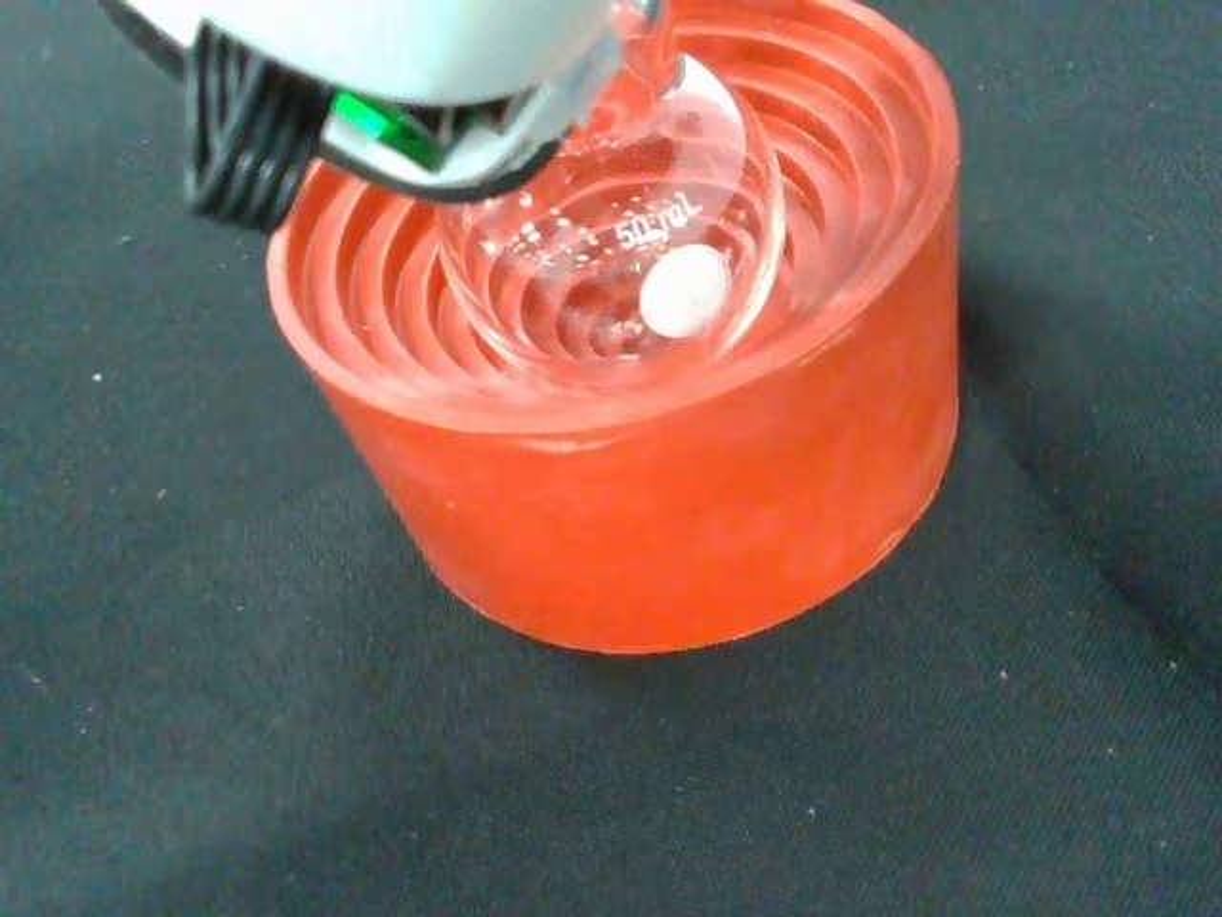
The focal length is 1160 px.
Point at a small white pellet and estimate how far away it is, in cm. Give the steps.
Location: (684, 289)
Edges: (640, 292), (730, 292)
Size in pixels = 730 − 640 = 90 px
True size ≈ 1.1 cm
Depth = focal length × true size / size in pixels = 1160 × 1.1 / 90 = 14.2 cm
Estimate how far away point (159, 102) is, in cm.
30.8
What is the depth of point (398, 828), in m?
0.16
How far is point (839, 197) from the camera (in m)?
0.16
